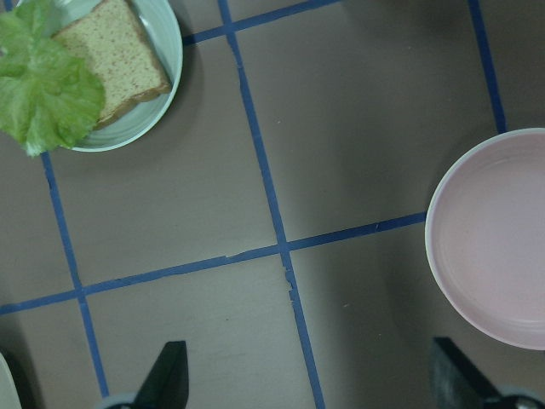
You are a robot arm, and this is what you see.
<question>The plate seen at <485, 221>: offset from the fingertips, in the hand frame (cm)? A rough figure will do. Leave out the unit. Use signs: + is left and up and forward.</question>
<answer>(-20, 2, 24)</answer>
